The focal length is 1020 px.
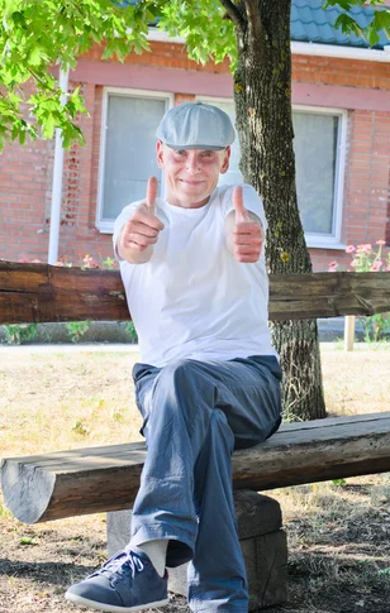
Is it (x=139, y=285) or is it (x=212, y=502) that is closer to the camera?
(x=212, y=502)

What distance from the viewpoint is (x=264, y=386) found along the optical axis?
3246 mm

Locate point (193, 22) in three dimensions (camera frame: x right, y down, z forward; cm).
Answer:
(-1, -199, 716)

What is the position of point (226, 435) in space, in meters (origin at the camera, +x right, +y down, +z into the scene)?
(0.09, 0.38, 3.00)

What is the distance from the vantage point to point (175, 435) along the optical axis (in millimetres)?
2866

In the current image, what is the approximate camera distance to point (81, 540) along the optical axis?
4407mm

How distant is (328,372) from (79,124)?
5.28m

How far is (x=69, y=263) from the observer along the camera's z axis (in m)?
12.0

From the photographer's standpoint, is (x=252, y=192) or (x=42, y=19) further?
(x=42, y=19)

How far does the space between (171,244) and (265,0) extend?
10.8ft

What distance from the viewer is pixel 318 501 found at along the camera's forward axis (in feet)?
16.5

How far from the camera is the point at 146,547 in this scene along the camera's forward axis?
2814mm

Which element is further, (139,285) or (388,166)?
(388,166)

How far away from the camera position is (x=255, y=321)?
3.38 meters

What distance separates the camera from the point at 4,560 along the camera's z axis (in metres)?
4.07

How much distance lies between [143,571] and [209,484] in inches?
12.1

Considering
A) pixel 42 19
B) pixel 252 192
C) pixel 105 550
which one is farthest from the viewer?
pixel 42 19

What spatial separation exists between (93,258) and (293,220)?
20.4 feet

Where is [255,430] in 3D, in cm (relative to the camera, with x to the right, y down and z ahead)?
(19, 40, 328)

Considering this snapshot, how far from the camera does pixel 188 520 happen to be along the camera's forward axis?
2801 millimetres

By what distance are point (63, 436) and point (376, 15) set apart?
9.80ft

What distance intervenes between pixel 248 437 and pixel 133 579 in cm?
67

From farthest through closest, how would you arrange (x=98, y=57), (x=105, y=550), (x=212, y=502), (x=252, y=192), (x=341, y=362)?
1. (x=98, y=57)
2. (x=341, y=362)
3. (x=105, y=550)
4. (x=252, y=192)
5. (x=212, y=502)
